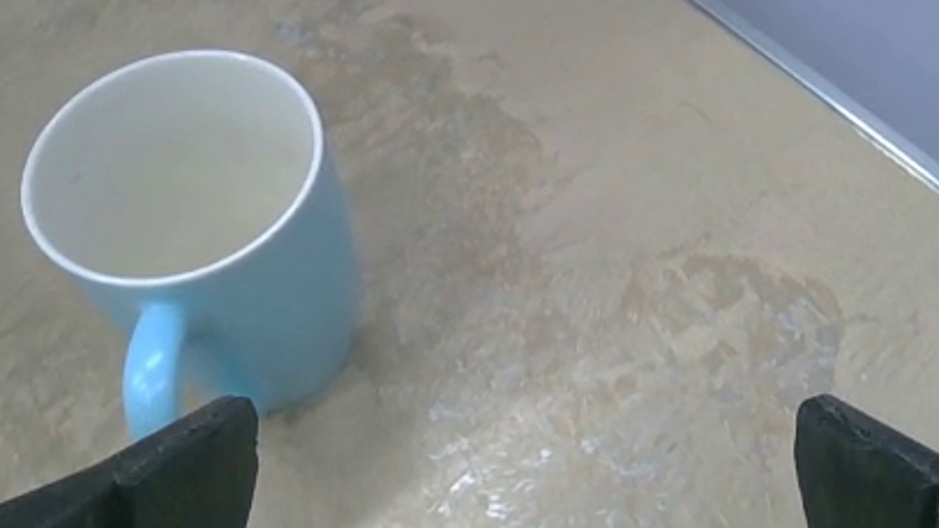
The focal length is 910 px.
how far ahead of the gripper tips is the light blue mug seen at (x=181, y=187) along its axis roughly 136 millimeters
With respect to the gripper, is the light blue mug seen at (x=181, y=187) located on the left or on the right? left
